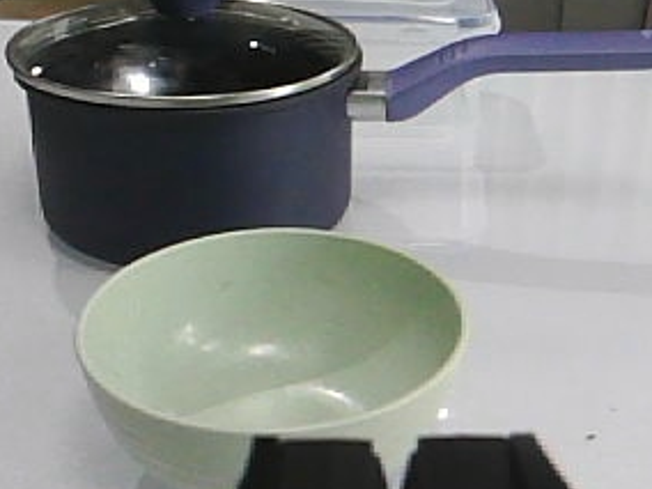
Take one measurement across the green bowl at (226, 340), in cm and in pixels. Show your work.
Real span ≈ 13.1 cm
Opposite edges: (92, 393), (464, 319)
Span in pixels = √((464 − 92)² + (393 − 319)²) = 379 px
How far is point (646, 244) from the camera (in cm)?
58.6
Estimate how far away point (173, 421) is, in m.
0.344
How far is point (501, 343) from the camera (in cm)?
49.5
